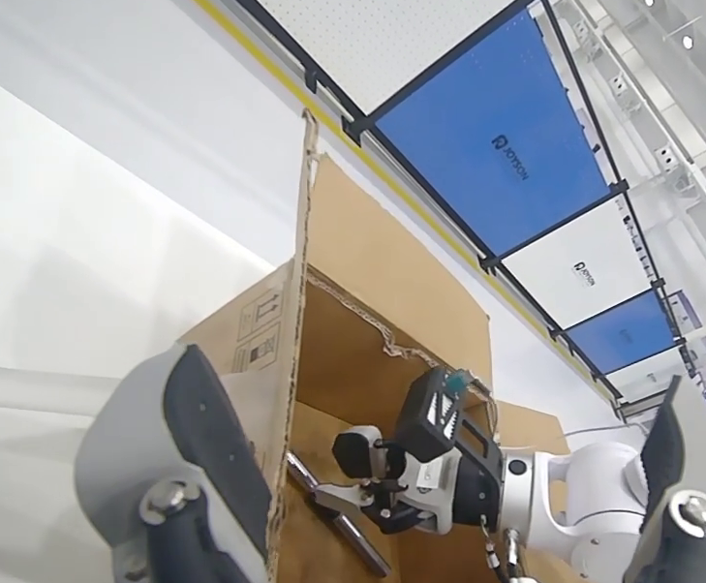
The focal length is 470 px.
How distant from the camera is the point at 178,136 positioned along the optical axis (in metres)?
1.551

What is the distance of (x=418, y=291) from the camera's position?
0.485 metres

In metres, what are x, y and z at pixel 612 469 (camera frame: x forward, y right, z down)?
(0.320, 0.202, 0.138)

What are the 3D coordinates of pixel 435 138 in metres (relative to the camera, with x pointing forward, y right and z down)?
(2.645, 0.460, -0.841)

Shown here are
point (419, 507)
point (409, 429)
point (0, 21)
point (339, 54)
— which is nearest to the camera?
point (409, 429)

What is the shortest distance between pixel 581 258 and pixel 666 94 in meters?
7.311

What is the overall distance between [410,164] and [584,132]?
1.025m

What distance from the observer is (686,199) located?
709.7 cm

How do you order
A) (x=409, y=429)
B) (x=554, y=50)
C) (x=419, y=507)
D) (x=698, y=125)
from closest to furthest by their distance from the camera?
(x=409, y=429) < (x=419, y=507) < (x=554, y=50) < (x=698, y=125)

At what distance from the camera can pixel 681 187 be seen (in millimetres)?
7176

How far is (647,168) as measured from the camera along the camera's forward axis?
24.442 feet

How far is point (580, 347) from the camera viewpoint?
436.3cm

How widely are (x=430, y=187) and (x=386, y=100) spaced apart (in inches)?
23.78

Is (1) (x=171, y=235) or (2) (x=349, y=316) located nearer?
(2) (x=349, y=316)

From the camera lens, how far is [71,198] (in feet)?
1.472

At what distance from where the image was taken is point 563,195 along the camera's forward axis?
9.659 ft

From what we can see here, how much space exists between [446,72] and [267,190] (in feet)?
3.912

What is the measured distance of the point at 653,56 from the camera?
28.250ft

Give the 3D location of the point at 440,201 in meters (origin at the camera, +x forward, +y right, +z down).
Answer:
(2.988, 0.557, -0.568)

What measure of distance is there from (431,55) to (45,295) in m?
2.303

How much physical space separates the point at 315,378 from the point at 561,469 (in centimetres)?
25.7

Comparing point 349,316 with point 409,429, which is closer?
point 409,429

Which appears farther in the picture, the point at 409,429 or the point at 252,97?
the point at 252,97
